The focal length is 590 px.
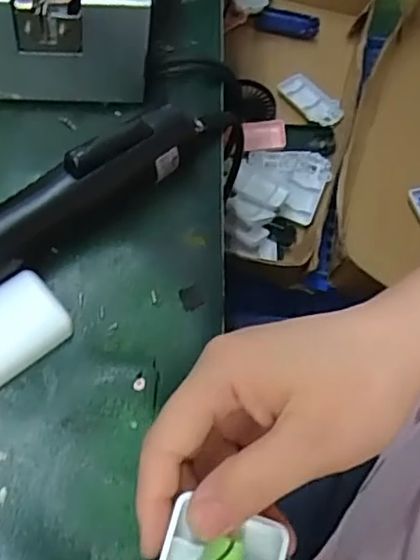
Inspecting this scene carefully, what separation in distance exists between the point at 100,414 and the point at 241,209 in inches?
17.02

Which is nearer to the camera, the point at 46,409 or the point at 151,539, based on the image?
the point at 151,539

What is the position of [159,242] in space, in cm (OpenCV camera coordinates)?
(-3.0, -2.1, 33.4)

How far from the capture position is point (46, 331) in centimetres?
29.0

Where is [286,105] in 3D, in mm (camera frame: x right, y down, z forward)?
(104, -245, 840)

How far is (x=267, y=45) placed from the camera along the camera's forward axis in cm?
90.2

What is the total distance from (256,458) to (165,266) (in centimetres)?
13.3

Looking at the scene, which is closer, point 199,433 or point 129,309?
point 199,433

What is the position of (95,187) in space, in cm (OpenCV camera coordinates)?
(-6.3, -5.0, 31.3)

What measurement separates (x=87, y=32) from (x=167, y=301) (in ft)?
0.52

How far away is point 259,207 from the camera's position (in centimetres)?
69.1

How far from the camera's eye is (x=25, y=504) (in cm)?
26.3

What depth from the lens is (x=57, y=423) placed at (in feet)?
0.93

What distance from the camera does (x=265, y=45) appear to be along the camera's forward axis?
90.2 cm

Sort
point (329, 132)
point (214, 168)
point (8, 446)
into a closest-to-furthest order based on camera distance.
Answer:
point (8, 446) < point (214, 168) < point (329, 132)

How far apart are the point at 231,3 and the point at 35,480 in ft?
2.68

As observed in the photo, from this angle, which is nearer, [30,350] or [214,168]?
[30,350]

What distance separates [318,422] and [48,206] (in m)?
0.17

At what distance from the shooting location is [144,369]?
29.4 centimetres

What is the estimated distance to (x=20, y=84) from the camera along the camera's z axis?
350 mm

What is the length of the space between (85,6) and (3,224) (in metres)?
0.13

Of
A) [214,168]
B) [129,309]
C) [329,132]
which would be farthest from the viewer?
[329,132]

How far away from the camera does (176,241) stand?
0.34m
